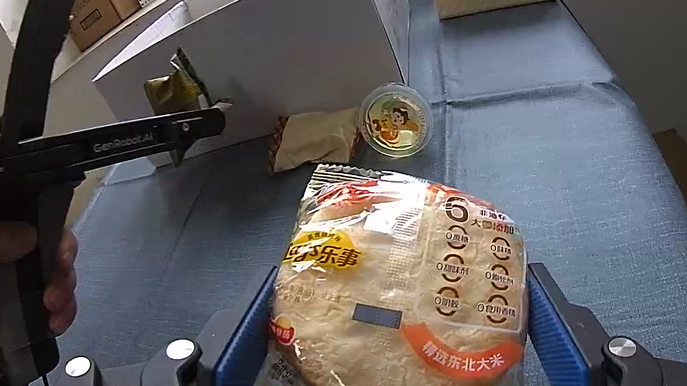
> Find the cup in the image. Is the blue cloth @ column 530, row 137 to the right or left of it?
right
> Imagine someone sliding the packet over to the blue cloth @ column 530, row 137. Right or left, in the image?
right
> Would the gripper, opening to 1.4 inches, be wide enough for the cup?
no
